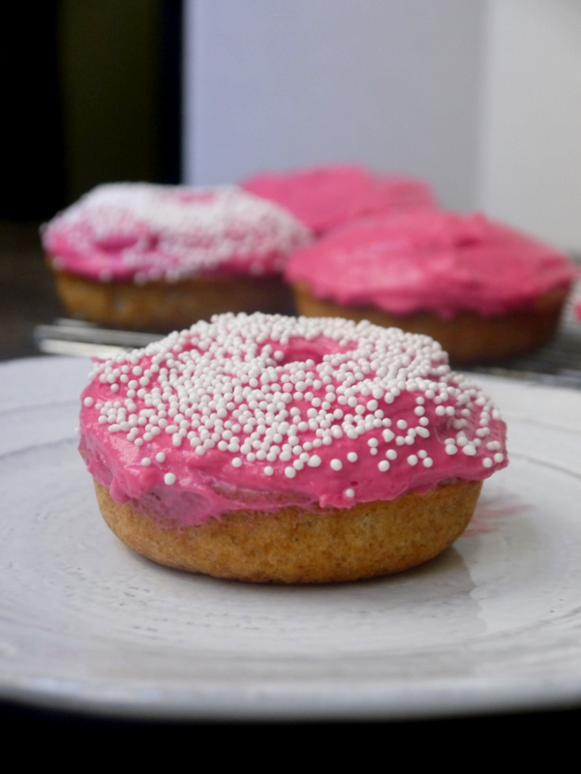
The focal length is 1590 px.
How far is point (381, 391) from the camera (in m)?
0.306
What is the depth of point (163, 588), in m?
0.303
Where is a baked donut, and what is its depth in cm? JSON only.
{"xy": [289, 447], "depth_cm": 29.7}
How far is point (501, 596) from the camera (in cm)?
30.0
